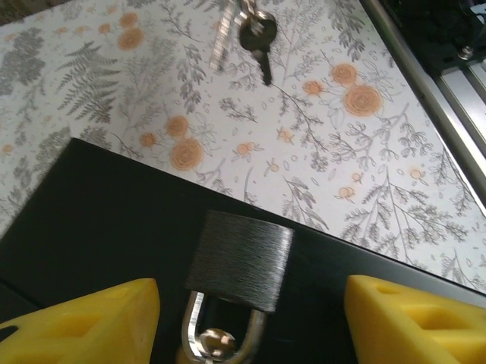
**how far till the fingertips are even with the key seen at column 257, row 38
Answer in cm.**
6.0 centimetres

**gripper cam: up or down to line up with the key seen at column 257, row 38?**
up

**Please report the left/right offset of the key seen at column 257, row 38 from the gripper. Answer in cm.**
right: 0.3 centimetres

